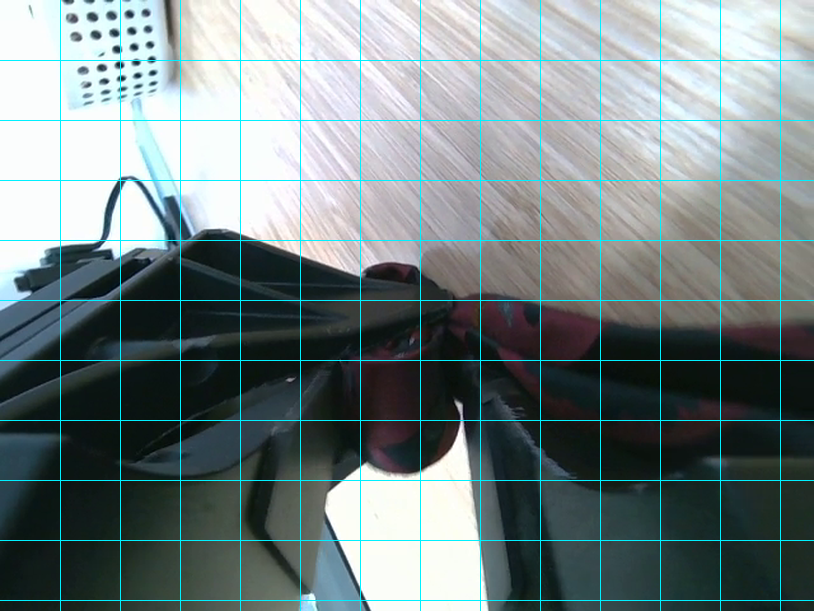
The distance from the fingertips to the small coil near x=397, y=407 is 2.3 cm.
